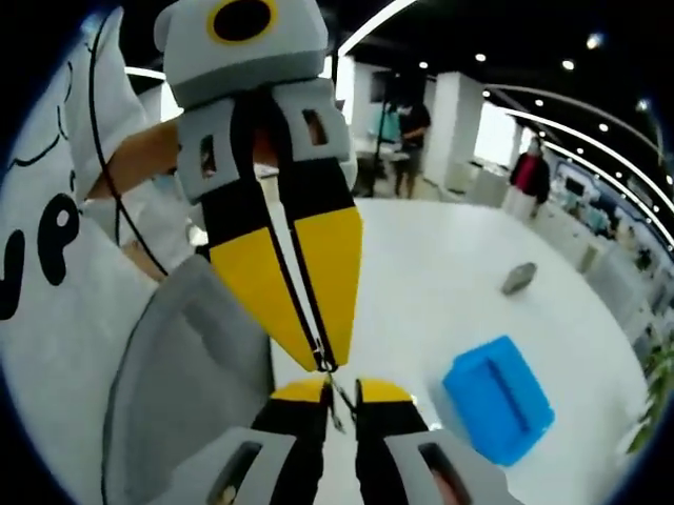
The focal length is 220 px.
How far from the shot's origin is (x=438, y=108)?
3.052 m

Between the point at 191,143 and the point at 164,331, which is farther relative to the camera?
the point at 164,331

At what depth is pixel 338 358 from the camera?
87 millimetres

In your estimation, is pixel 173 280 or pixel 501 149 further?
pixel 501 149

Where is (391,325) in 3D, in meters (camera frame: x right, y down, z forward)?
(0.082, 0.090, 0.341)

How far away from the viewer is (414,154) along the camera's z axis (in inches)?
84.23

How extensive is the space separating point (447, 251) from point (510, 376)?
1.193 ft

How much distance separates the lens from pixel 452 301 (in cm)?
39.3

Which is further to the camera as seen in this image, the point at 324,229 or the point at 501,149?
the point at 501,149

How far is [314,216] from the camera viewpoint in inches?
2.98

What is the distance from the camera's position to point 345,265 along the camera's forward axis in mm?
81

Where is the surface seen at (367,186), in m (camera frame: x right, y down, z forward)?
(0.282, -0.858, 2.203)

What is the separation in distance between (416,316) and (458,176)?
382.8 cm

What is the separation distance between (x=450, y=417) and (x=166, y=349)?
0.334 m

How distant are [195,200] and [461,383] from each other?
30.5 centimetres

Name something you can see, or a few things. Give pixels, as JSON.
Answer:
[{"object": "tweezers", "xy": [343, 399]}]

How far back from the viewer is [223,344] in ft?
0.736

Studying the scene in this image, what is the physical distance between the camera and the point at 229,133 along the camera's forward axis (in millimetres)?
68
